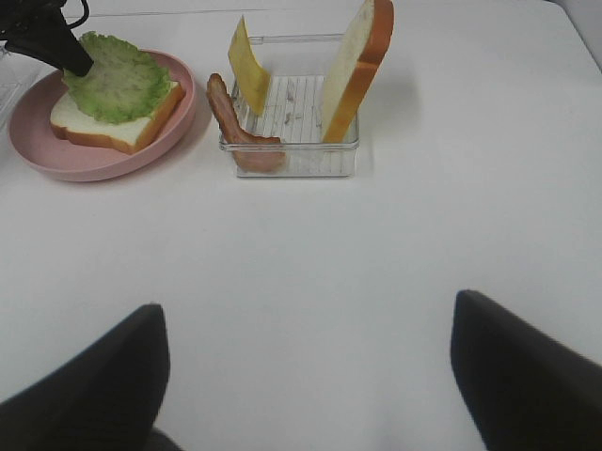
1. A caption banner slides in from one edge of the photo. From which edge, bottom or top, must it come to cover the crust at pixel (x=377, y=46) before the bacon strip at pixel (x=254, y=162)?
top
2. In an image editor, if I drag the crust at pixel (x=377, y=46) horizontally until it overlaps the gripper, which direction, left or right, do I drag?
left
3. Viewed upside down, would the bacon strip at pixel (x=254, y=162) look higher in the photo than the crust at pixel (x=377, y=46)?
yes
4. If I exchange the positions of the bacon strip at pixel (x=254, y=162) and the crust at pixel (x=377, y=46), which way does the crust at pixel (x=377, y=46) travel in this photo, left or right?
left
